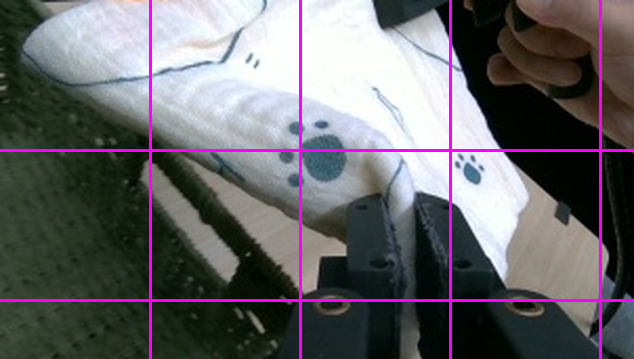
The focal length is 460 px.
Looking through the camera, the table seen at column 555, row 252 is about 53.1 cm away.
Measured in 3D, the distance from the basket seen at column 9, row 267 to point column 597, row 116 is 34.6 cm.
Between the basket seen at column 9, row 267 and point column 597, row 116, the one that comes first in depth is point column 597, row 116.
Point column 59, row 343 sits 26.2 cm from the camera.
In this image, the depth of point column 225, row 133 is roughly 10.2 cm.
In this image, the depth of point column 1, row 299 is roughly 26.7 cm.
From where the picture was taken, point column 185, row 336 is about 28.9 cm away.
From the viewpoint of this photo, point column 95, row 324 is 27.5 cm away.
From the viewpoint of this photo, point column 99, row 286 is 29.0 cm away.
